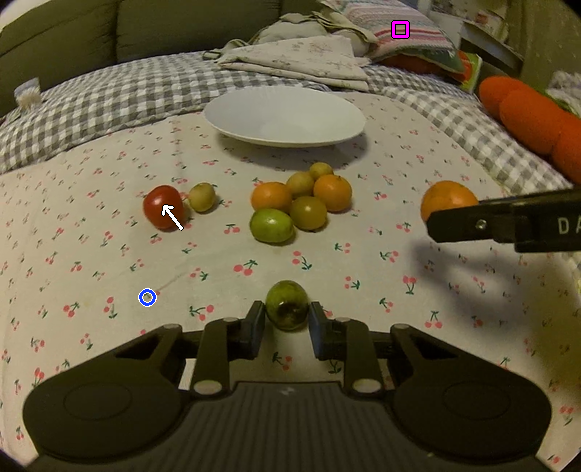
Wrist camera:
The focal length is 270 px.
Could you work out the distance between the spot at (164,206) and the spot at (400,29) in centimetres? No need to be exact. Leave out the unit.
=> 75
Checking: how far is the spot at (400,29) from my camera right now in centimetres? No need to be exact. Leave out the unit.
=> 51
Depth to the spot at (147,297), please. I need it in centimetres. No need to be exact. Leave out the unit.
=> 18
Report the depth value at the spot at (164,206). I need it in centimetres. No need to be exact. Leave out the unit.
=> 21
